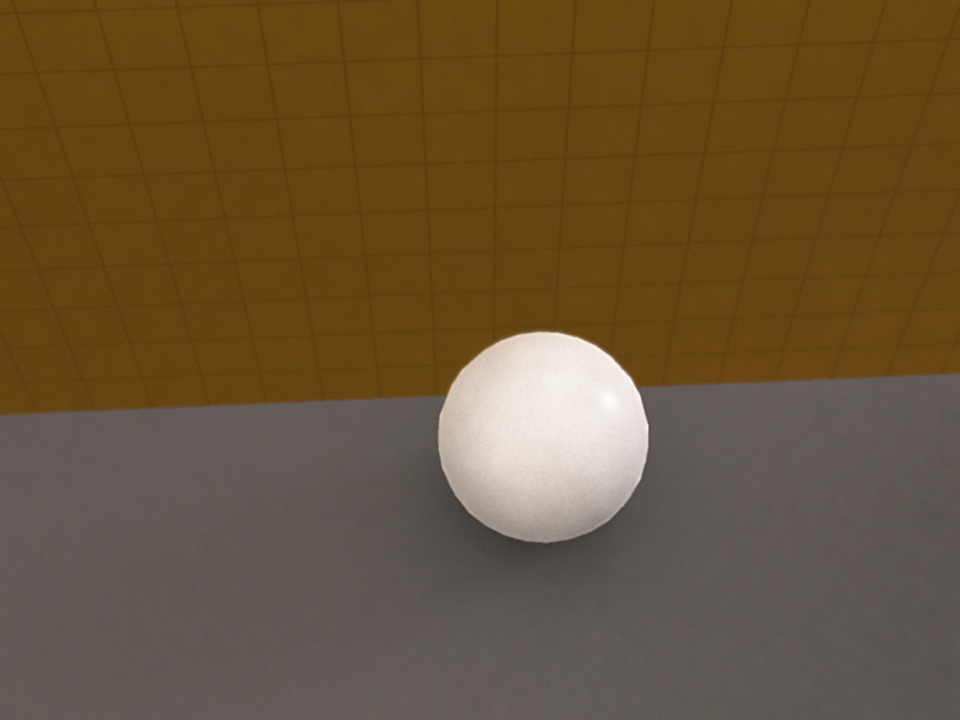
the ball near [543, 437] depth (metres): 0.39
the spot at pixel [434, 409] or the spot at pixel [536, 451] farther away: spot at pixel [434, 409]
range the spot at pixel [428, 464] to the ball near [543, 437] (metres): 0.07
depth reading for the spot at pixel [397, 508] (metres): 0.44
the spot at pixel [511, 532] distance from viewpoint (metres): 0.41
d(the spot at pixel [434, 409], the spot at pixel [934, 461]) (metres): 0.16
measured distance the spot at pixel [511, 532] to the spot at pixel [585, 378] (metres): 0.05
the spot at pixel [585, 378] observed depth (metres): 0.40
